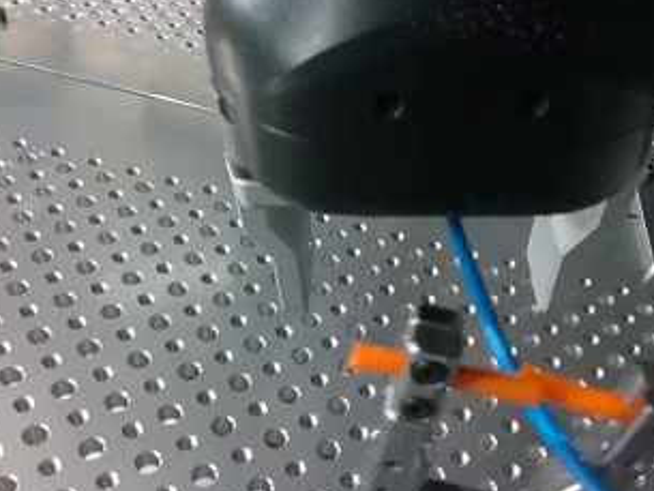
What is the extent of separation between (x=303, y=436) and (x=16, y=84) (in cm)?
27.3

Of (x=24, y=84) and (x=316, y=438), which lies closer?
(x=316, y=438)

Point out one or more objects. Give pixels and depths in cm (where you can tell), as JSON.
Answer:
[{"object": "blue cable", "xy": [483, 309]}, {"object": "orange-tabbed fork clip", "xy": [423, 367], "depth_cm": 7.0}]

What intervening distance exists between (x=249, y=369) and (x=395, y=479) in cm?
18.6

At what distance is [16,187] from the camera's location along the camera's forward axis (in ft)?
1.064

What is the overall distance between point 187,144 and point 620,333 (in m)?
0.247

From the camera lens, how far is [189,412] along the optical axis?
0.247 metres

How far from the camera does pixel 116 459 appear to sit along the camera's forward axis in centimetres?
23.0

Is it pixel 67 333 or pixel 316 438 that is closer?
pixel 316 438

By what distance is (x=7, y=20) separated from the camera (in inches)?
17.25

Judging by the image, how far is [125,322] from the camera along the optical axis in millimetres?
274

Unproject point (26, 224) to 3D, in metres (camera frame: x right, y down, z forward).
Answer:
(-0.135, -0.009, 0.308)

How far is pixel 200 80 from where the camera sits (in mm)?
418

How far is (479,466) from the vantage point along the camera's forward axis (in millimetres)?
244

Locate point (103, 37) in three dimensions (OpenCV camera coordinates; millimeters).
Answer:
(-143, -134, 439)

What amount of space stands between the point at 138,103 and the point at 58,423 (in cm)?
21.0

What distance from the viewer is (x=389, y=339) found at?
0.931ft

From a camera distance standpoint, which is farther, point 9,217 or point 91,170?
point 91,170
